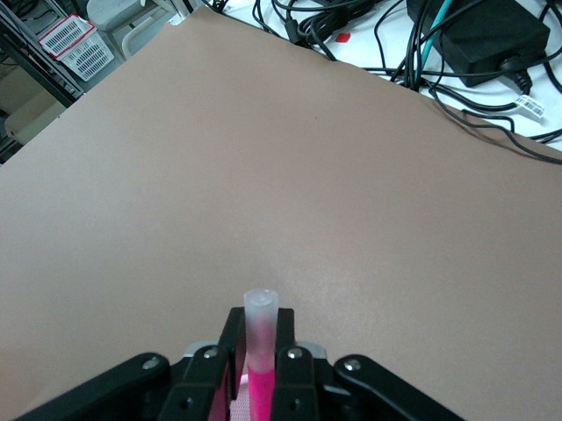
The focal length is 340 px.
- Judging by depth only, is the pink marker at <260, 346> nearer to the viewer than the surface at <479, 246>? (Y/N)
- Y.
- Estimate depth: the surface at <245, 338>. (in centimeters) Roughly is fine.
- 15 cm.
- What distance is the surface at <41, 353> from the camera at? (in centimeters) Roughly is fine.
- 39 cm.
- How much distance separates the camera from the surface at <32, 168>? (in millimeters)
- 583 mm.
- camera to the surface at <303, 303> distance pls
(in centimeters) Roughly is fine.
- 32 cm.
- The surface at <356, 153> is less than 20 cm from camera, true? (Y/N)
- N.
